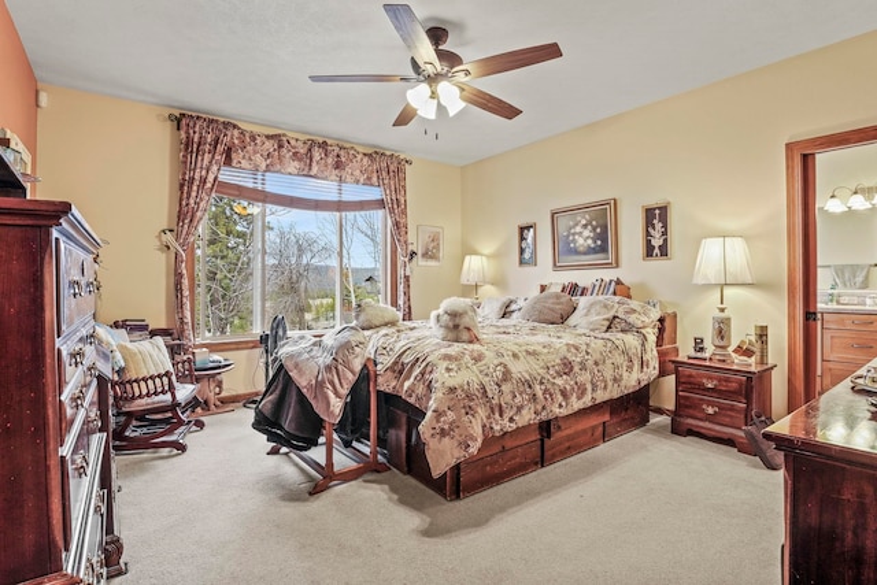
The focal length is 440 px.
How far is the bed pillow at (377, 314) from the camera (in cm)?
352.7
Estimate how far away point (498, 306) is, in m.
4.680
